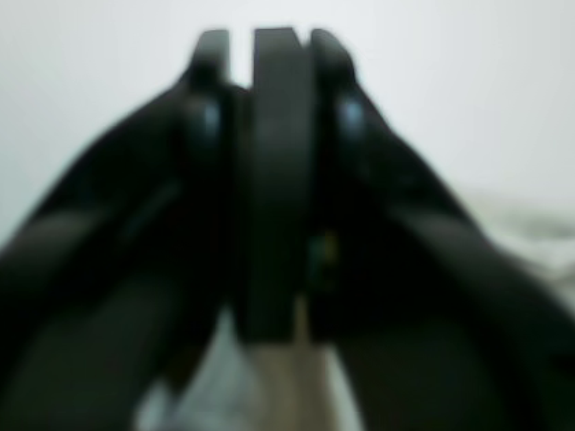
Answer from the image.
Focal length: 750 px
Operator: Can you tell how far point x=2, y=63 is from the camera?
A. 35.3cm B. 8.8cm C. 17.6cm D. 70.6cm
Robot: C. 17.6cm
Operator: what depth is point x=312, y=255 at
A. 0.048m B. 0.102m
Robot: B. 0.102m
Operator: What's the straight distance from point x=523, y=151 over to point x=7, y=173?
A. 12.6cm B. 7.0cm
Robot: A. 12.6cm
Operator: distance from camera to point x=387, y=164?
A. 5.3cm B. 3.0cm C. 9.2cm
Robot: C. 9.2cm
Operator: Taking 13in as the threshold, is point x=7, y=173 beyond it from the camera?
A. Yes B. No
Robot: B. No
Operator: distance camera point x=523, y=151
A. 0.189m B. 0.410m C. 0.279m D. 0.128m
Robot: A. 0.189m
